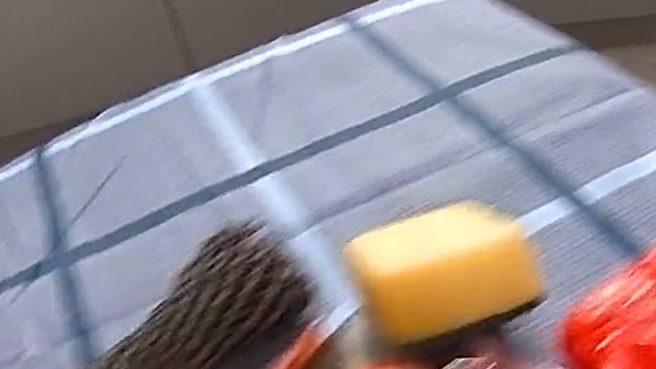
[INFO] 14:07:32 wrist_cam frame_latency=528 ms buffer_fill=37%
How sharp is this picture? It is quite blurry, as if the camera was moving.
Measure the width of the yellow sponge seen at (442, 268) from the image. Round it. 6 cm
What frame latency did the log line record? 528 ms
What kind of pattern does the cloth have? It has a check of wide-spaced dark and pale stripes crossing on a grey background.
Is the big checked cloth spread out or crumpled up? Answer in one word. Spread
